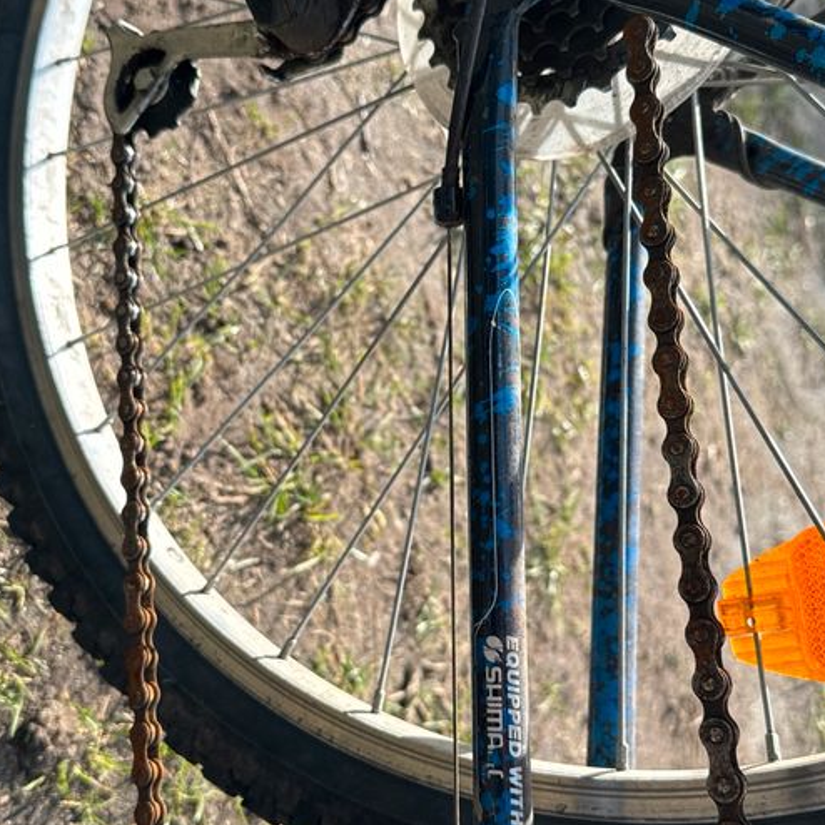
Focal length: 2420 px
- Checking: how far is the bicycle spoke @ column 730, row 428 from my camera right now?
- 32.1 inches
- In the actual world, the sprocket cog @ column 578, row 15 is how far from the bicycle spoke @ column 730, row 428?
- 5.9 inches
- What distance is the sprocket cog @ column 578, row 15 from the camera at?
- 29.9 inches
